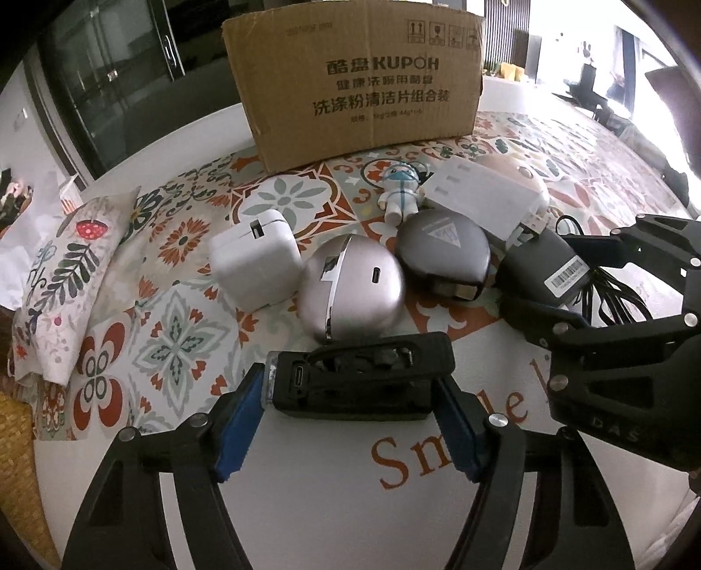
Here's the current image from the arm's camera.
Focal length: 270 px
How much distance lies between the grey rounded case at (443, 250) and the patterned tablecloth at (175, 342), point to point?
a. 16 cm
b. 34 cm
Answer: a. 16 cm
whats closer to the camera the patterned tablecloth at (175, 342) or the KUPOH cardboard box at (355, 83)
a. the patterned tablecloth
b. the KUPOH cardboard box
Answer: a. the patterned tablecloth
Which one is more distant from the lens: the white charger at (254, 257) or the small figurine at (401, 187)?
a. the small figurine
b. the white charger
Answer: a. the small figurine
